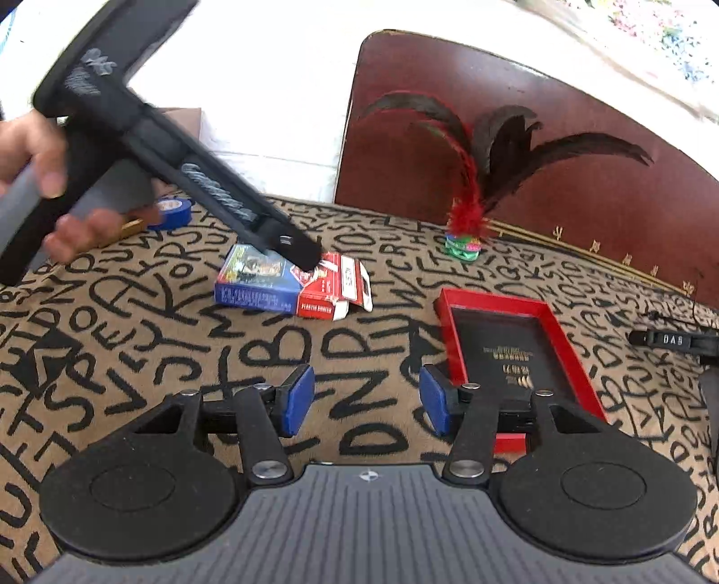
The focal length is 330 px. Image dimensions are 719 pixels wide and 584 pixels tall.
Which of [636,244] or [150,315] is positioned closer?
[150,315]

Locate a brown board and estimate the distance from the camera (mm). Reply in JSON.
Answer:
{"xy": [580, 191], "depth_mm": 395}

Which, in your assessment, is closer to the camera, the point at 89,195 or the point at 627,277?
the point at 89,195

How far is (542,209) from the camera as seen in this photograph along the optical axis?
418 mm

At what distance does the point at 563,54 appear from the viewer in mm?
314

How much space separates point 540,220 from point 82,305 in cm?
53.1

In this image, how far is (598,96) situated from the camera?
334 mm

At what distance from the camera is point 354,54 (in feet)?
1.178

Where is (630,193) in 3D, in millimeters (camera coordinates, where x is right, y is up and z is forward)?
(393, 146, 379)

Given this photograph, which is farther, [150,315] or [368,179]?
[368,179]

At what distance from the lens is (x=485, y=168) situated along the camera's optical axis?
289 mm

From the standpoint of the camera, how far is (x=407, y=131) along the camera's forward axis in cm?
39.3

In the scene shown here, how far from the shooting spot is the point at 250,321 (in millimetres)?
220

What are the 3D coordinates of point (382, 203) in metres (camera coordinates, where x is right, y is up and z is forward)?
(0.018, 0.118, 0.445)

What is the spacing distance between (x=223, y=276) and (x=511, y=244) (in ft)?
1.159

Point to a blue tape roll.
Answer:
[169, 211]

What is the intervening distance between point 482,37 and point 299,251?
0.389m

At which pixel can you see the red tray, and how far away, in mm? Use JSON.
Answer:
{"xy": [508, 355], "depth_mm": 231}

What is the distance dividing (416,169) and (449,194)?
55mm

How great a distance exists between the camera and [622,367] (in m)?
0.240
